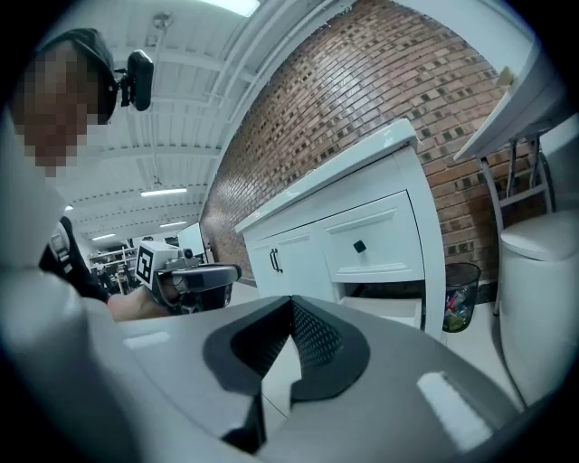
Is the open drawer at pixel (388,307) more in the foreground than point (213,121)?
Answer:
yes
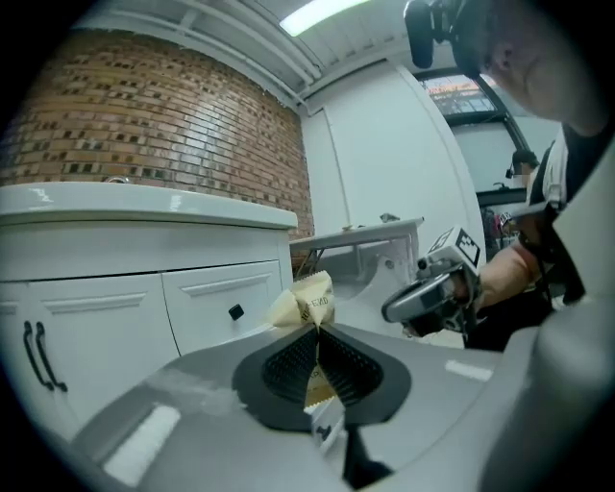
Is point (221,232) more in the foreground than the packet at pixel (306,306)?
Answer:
no
